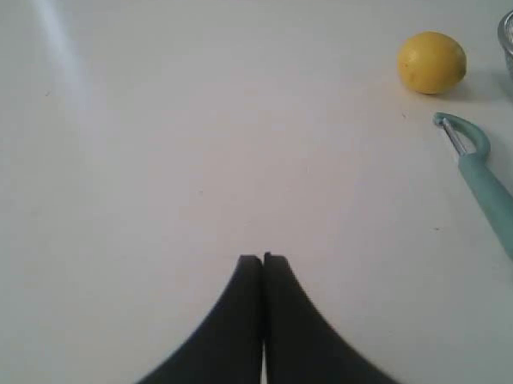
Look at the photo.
1. To find the lemon in a copy of this photo flipped top-to-bottom, should you look on the left or right?
(1) right
(2) left
(1)
2. Turning the picture 90 degrees anticlockwise into portrait, which half would hold the lemon, the top or bottom?
(1) bottom
(2) top
(2)
3. With a gradient filter shading the lower part of the frame, which of the lemon or the peeler receives heavier shading?
(1) the lemon
(2) the peeler
(2)
4. If the camera pans steadily, which direction, right or left, makes the peeler drop out of view soonest?
(1) right
(2) left
(2)
